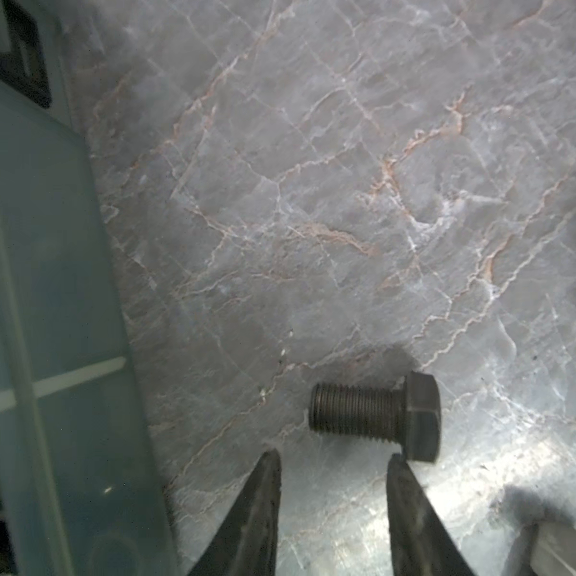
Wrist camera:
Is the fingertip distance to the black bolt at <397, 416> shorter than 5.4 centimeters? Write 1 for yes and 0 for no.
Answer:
1
